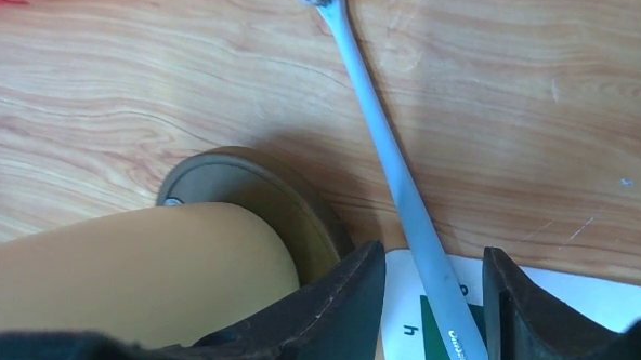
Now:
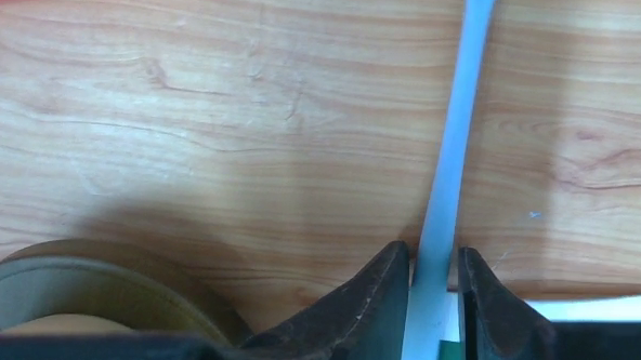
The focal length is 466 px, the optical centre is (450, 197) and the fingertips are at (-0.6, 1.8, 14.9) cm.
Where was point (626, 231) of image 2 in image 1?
out of view
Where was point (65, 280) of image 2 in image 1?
[232, 175]
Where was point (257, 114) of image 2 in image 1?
[387, 60]
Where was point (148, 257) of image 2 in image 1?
[292, 173]
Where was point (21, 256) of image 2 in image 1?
[206, 153]
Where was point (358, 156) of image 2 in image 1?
[466, 105]
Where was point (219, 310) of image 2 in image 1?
[336, 229]
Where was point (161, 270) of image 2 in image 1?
[300, 184]
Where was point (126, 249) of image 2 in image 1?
[277, 162]
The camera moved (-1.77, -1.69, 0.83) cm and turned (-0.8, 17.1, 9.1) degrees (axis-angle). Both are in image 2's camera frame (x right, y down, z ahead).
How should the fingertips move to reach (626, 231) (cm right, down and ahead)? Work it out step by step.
Same point in image 1: out of view, so can't triangulate
Estimated depth ~ 14.4 cm
Right of the camera = (x - centre x) * depth / focal length = (626 - 450) * 14.4 / 466 = 5.4 cm
Down from the camera = (y - centre y) * depth / focal length = (231 - 197) * 14.4 / 466 = 1.1 cm
Offset = (right, down, depth) - fingertips = (5.4, 1.1, 14.4) - (-0.6, 1.8, 14.9) = (6.0, -0.7, -0.5) cm
Is that point where the fingertips would close? no
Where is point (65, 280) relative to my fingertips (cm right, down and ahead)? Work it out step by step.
Same point in image 1: (232, 175)
Lens distortion: small
Without the rotation = (232, 175) rotated by (0.8, -17.1, -9.1) degrees = (27, 218)
Disparity in y = 218 - 280 = -62 px
Pixels from centre = 218 - 197 = 21 px
Depth = (focal length * move down - pixels from centre * move ahead) / disparity = (466 * (-1.69) - 21 * 0.83) / (-62) = (-787.54 - 17.43) / (-62) = -804.97 / (-62) = 13.0 cm
Right of the camera ~ -10.9 cm
Down from the camera ~ 2.4 cm
Offset = (right, down, depth) - fingertips = (-10.9, 2.4, 13.0) - (-0.6, 1.8, 14.9) = (-10.3, 0.6, -1.9) cm
Is that point where the fingertips would close? no
